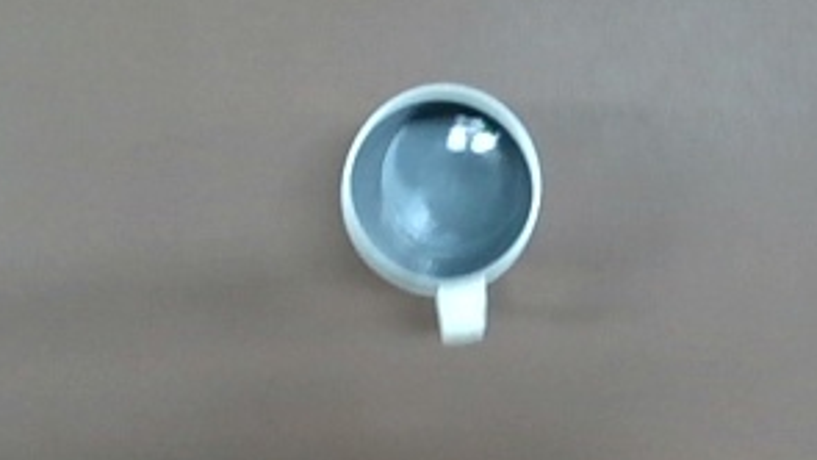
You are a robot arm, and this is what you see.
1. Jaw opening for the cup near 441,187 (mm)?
91 mm
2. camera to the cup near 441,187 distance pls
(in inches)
20.8 in
